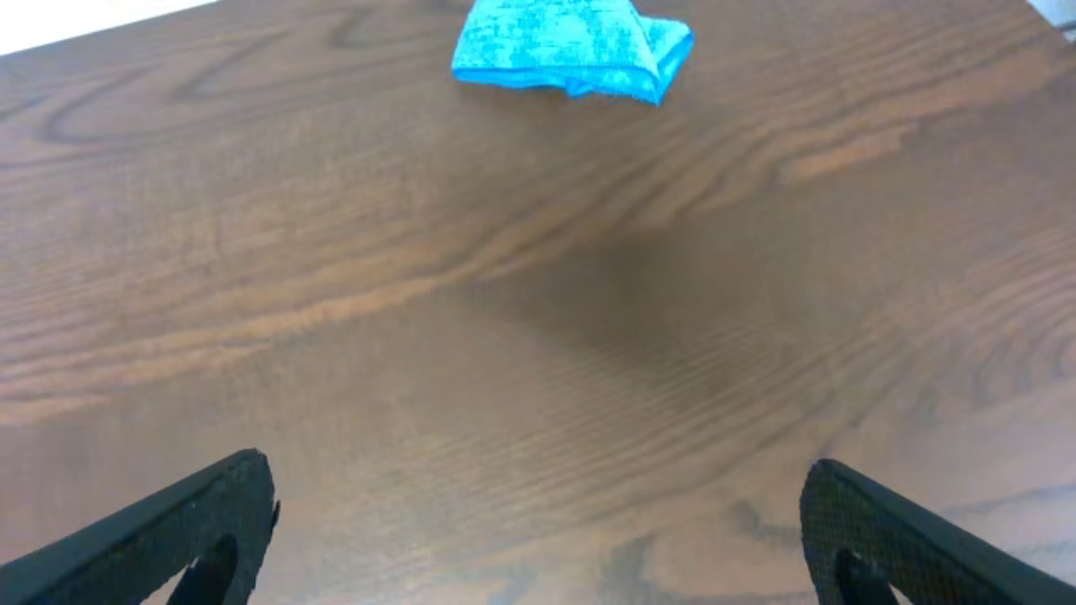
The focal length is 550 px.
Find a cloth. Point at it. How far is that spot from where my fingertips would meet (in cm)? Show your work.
Where the fingertips would meet: at (531, 500), depth ≈ 9.5 cm
Cloth: at (584, 47), depth ≈ 38.9 cm
Forward = object depth − fingertip depth = 38.9 − 9.5 = 29.4 cm
Right of the fingertips ≈ 3.7 cm
Down from the fingertips ≈ -21.6 cm
Total distance = √(forward² + right² + down²) = √(29.4² + 3.7² + (-21.6)²) = 36.7 cm
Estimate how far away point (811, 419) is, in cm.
31.9
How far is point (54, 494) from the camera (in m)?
0.321
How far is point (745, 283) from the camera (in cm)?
35.5
